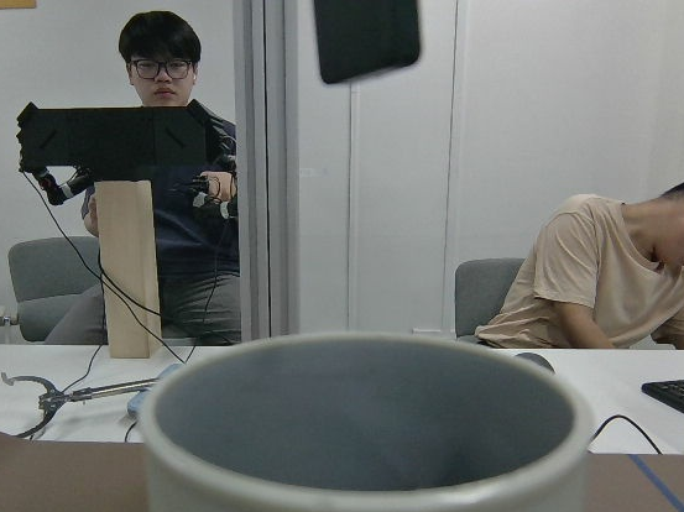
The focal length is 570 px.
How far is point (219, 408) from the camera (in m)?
0.135
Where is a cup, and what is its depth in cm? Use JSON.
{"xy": [353, 463], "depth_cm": 15.4}
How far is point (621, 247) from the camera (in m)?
1.452
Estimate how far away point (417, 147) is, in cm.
242.9
